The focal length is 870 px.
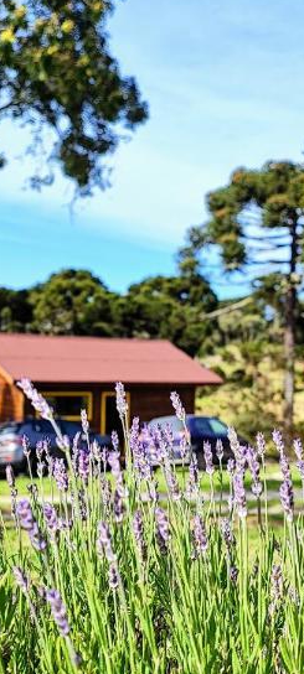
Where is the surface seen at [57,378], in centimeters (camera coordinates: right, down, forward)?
(-292, 129, 2697)

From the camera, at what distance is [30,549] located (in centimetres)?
366

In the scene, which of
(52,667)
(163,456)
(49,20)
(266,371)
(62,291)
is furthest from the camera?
(62,291)

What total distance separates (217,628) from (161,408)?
27.4m

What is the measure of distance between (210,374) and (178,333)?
788cm

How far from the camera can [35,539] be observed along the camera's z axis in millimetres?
1899

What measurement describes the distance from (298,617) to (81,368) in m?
25.9

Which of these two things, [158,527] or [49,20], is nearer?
[158,527]

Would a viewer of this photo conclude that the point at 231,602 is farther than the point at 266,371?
No

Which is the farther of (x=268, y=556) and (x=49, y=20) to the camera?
(x=49, y=20)

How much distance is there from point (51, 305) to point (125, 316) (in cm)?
337

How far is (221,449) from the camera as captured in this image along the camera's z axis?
3.25m

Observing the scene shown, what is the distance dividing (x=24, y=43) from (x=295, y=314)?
16.8 meters

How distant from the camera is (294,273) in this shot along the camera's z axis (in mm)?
28887

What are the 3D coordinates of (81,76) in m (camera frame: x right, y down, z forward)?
(-1.29, -4.75, 16.34)

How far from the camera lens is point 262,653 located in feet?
7.54

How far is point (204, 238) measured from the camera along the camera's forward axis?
3057cm

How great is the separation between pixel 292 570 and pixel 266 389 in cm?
2617

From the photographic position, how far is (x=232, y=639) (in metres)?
2.35

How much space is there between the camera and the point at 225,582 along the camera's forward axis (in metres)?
2.81

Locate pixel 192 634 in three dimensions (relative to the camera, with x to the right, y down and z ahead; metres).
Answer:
(0.10, 0.76, 2.16)

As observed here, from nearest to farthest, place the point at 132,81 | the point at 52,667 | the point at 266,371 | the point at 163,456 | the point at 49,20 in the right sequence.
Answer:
the point at 52,667 < the point at 163,456 < the point at 49,20 < the point at 132,81 < the point at 266,371

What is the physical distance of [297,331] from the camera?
34.1 metres
